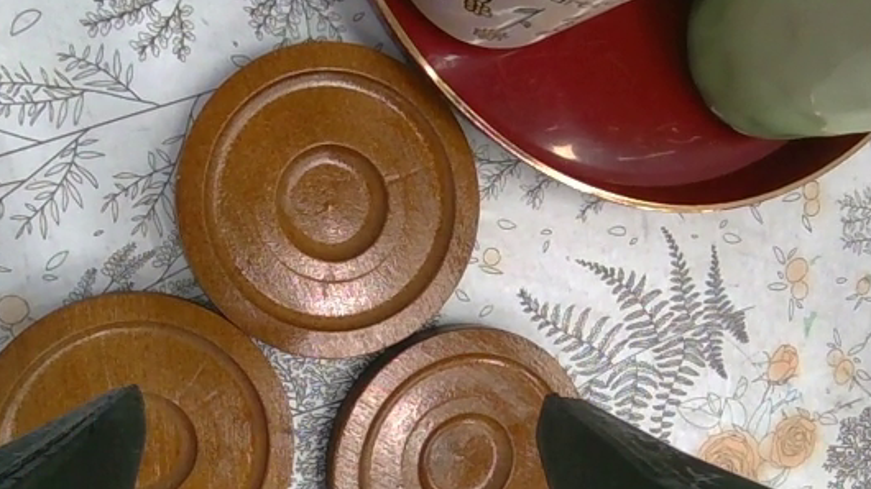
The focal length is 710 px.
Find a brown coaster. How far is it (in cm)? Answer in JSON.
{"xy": [327, 199], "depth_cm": 25.1}
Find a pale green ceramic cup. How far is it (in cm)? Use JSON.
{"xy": [870, 23], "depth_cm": 21.2}
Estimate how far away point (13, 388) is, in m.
0.23
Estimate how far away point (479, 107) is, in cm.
25.8
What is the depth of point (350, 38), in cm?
25.2
